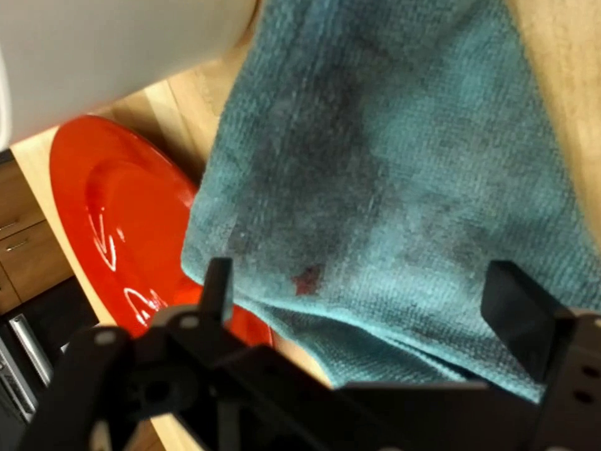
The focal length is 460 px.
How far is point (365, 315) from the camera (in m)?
0.182
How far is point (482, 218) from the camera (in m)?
0.155
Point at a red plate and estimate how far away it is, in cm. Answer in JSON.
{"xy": [122, 190], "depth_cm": 36.3}
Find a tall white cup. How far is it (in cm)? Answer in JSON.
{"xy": [8, 64], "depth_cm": 12.0}
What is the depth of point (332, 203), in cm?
16.6
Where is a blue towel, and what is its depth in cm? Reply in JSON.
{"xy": [387, 180], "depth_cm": 16.1}
